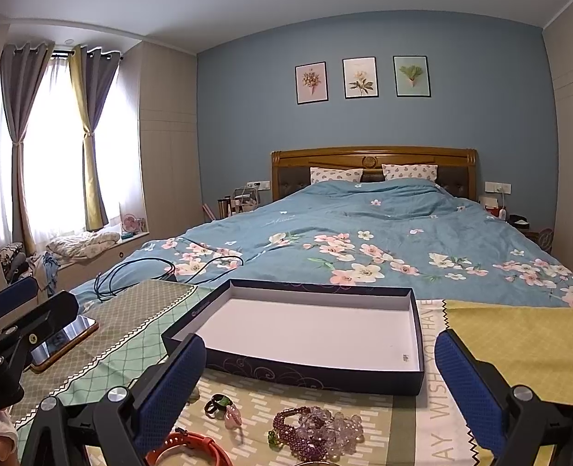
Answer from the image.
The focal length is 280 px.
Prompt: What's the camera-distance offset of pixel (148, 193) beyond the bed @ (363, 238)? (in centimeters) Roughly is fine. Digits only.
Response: 144

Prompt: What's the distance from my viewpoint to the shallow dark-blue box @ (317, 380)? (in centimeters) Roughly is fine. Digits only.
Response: 25

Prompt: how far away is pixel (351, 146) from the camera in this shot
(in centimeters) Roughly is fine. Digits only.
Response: 236

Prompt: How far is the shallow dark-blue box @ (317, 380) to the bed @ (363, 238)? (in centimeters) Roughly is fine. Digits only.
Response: 82

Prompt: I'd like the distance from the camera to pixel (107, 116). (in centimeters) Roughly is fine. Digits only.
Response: 223

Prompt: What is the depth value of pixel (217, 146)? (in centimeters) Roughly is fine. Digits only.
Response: 294

